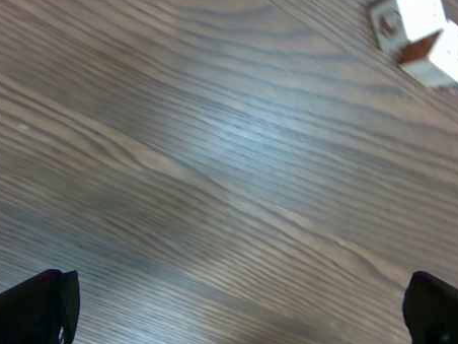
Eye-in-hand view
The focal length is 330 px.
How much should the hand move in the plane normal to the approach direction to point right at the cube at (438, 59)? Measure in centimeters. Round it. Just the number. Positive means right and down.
[14, -4]
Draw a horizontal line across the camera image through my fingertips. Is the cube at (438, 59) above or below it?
above
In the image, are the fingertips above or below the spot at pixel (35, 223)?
below
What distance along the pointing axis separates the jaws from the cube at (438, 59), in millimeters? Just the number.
156
